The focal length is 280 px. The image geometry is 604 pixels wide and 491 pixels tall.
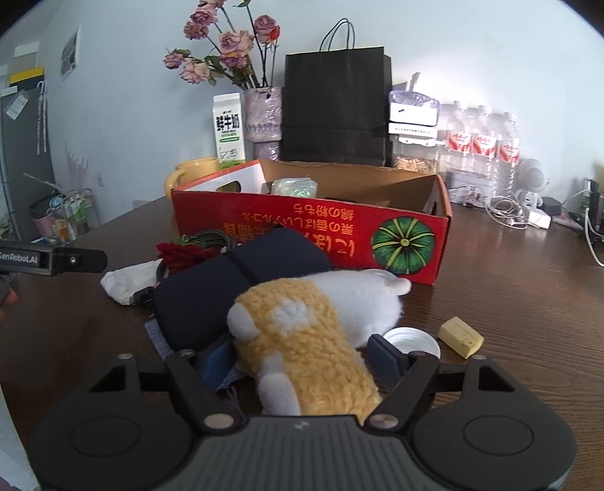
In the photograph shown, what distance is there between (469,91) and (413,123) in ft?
0.715

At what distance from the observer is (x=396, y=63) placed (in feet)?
1.721

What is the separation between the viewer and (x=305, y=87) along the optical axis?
56.5 centimetres

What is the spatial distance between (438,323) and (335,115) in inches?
21.22

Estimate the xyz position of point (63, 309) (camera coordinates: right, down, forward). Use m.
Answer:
(-0.271, 0.042, 0.230)

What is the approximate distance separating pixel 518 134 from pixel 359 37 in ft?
1.502

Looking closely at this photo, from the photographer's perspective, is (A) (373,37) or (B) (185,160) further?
(B) (185,160)

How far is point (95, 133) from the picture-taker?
3.816 feet

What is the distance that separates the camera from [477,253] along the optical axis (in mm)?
316

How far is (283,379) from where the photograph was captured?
106 mm

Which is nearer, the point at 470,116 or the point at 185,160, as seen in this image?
the point at 470,116

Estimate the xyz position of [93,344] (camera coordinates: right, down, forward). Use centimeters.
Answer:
(-18.4, 6.3, 19.0)

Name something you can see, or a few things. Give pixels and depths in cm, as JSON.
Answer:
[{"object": "white lid", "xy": [413, 339], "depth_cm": 17.6}, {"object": "yellow-and-white plush toy", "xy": [302, 340], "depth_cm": 11.7}]

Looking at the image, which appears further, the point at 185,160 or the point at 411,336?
the point at 185,160

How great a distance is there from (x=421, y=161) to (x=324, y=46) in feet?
1.352

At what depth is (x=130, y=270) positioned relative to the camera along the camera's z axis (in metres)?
0.259

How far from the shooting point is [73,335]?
0.196m

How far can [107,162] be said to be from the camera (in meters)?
1.219
